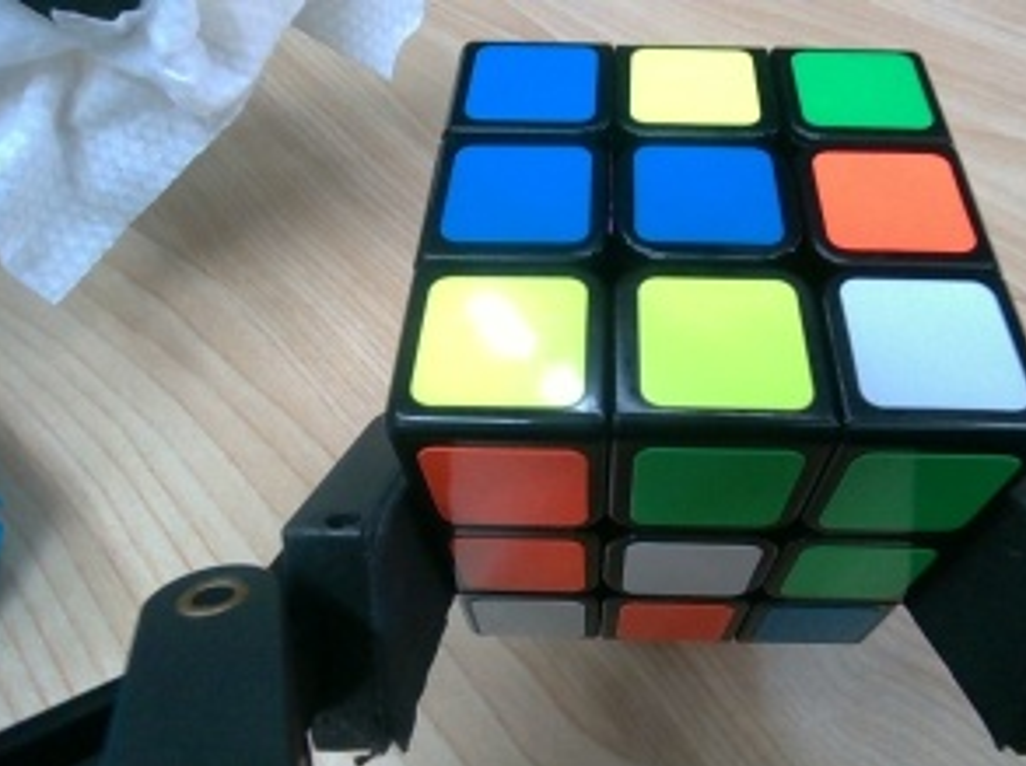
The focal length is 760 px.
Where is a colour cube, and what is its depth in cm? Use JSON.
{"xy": [719, 410], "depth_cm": 5.6}
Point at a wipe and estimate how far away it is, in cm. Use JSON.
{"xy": [64, 106], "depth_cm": 16.0}
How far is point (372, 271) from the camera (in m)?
0.205
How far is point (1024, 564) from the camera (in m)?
0.064
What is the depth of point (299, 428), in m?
0.175
